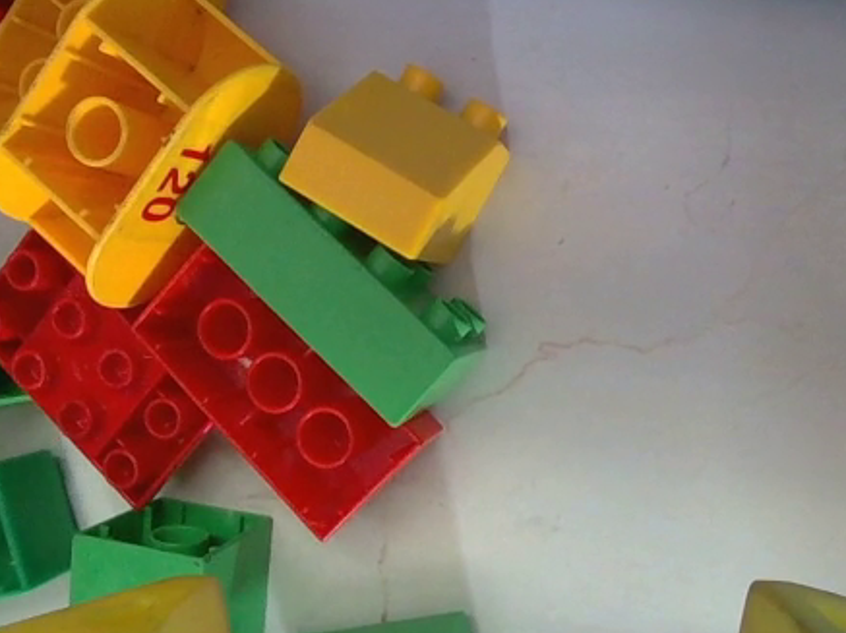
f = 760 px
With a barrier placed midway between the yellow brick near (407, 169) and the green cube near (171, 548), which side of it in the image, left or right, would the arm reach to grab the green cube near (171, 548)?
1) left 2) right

1

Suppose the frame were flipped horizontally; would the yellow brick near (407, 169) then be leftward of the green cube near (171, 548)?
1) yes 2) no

1

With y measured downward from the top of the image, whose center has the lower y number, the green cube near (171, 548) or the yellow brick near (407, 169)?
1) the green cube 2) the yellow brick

2

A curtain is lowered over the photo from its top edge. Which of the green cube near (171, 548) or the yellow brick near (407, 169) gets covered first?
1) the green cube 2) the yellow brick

2

